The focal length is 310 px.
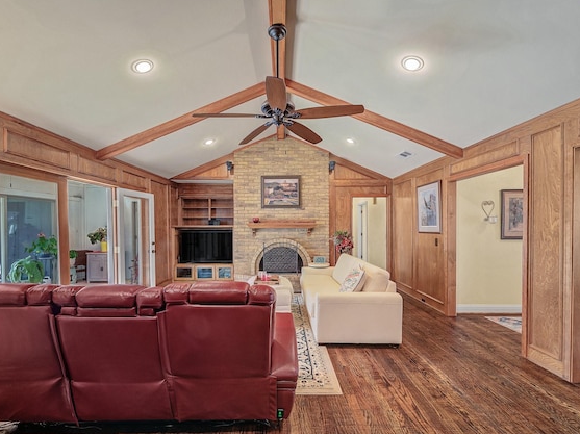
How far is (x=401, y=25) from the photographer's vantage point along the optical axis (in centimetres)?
250

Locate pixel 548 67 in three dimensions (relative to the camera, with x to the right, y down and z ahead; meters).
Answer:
(1.93, -1.12, 2.47)

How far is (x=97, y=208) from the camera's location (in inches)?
268

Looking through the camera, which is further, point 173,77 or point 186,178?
point 186,178

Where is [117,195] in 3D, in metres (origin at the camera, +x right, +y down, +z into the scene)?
(-2.63, -0.33, 4.70)

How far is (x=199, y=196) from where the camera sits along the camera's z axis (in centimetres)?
727

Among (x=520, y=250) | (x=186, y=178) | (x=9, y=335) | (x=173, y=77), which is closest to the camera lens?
(x=9, y=335)

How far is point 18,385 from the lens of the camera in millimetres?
1794

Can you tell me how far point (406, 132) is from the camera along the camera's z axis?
169 inches

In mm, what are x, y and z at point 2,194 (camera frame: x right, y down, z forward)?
(-2677, -212, 2831)

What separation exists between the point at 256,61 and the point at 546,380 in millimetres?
4106

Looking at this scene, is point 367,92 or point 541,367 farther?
point 367,92

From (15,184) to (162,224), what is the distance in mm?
3544

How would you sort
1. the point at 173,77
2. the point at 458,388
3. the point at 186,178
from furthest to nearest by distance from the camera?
the point at 186,178 > the point at 173,77 > the point at 458,388

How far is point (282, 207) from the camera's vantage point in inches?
260

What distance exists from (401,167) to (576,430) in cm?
438

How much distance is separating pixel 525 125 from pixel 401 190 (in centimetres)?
315

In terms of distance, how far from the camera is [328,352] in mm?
3262

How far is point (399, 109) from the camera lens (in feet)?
12.7

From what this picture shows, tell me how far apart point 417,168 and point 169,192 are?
5000 millimetres

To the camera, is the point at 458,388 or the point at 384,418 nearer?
the point at 384,418

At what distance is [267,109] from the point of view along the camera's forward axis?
10.3 ft

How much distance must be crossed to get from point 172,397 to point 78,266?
19.1ft
